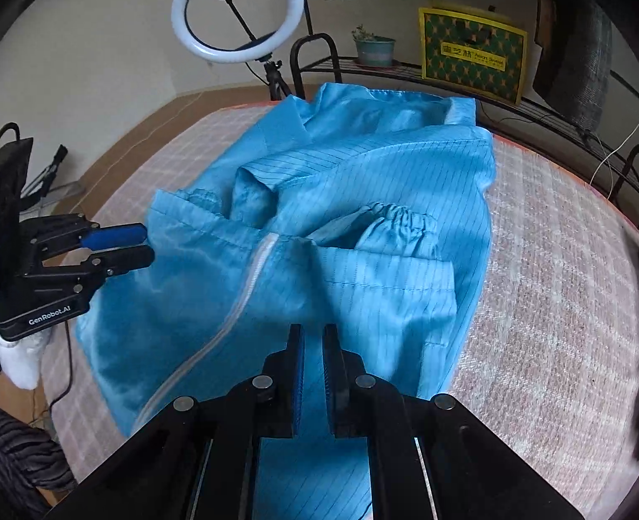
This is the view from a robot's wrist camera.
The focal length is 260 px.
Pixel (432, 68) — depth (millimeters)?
586
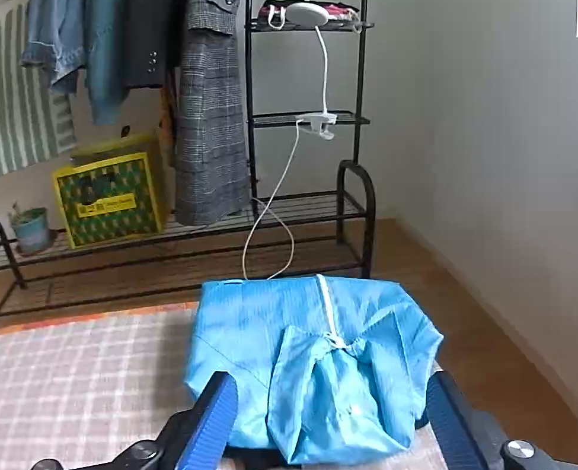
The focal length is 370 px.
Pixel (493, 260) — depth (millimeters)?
1009
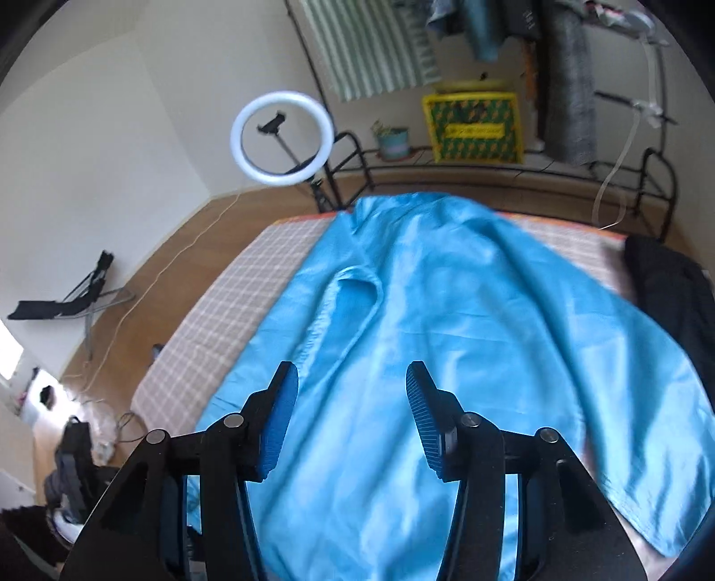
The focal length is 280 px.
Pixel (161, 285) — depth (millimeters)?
1539
